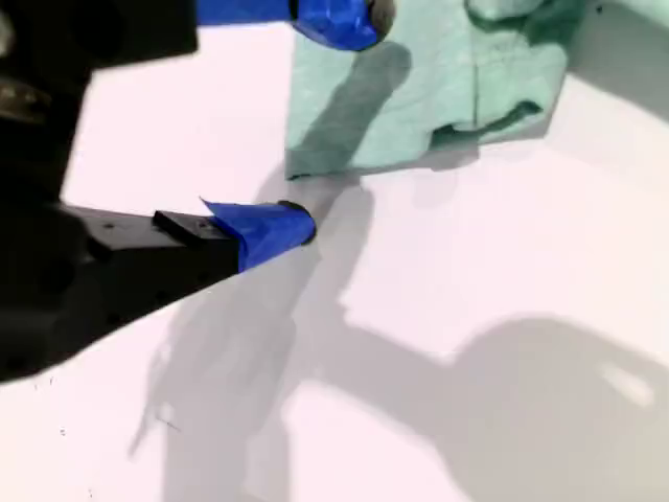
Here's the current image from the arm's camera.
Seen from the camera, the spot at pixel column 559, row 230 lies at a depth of 7 cm.
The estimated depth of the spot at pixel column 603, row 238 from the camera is 7 cm.
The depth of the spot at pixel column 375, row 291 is 9 cm.
